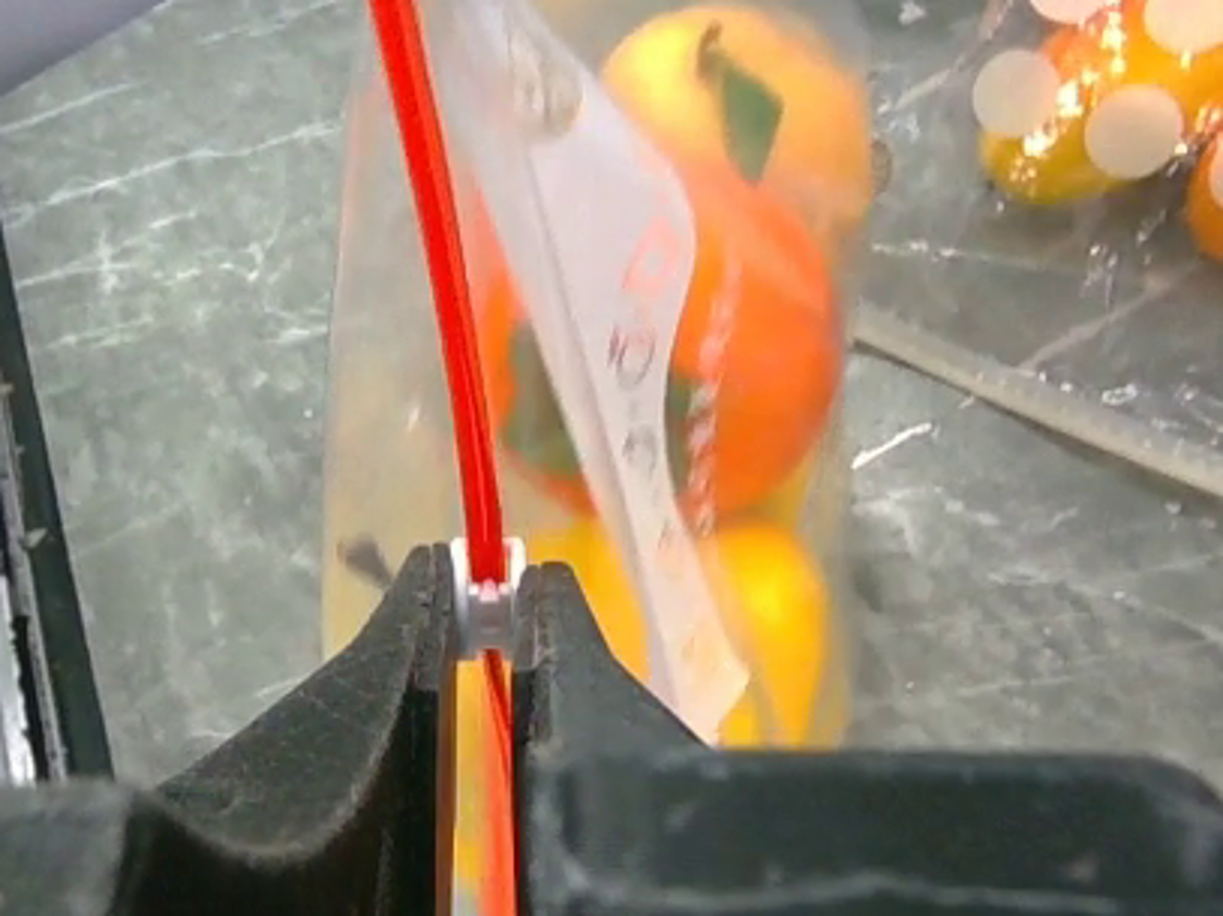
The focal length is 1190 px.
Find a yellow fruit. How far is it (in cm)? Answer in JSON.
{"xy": [1158, 70], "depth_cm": 38.3}
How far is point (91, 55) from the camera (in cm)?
70.1
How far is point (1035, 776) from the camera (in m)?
0.03
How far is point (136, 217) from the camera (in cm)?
60.4
